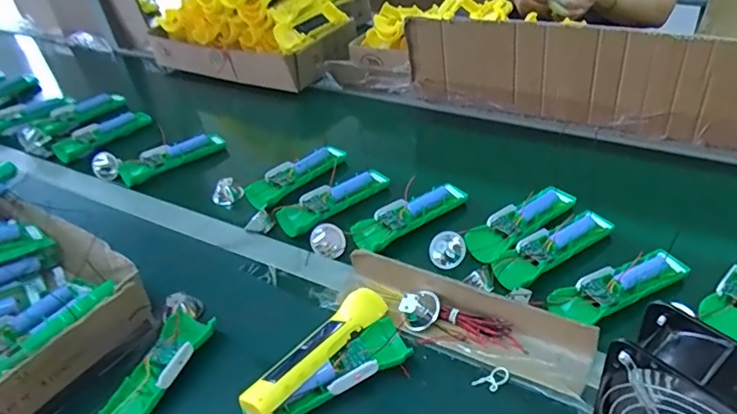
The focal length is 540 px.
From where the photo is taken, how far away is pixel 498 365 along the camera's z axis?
0.519 m

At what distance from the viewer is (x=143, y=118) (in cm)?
107.1

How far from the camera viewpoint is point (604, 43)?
0.770 m

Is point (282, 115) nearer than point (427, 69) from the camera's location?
No

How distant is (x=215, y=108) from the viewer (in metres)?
1.368

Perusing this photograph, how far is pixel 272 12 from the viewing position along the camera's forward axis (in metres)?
1.092

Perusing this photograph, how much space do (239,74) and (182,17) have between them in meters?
0.185

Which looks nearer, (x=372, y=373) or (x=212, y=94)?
(x=372, y=373)

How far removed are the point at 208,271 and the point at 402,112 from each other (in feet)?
1.710

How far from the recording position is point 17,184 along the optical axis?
80.6 cm

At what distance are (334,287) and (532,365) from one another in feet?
0.831

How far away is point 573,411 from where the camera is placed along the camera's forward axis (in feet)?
1.549

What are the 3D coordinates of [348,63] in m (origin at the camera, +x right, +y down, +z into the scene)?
(-0.037, -0.283, 1.071)

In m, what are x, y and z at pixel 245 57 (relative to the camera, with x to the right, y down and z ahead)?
(-0.253, -0.309, 1.143)

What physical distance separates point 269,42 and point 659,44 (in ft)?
2.445

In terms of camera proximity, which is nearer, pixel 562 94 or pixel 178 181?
pixel 562 94

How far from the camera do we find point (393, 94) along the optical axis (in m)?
1.047

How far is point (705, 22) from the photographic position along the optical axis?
1.183 metres

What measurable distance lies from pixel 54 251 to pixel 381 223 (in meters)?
0.425

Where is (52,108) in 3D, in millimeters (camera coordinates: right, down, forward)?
(-658, -206, 1186)

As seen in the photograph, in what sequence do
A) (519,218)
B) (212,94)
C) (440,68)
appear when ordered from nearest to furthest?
1. (519,218)
2. (440,68)
3. (212,94)

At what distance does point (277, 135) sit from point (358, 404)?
82.2cm

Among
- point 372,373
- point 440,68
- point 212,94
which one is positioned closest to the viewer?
point 372,373
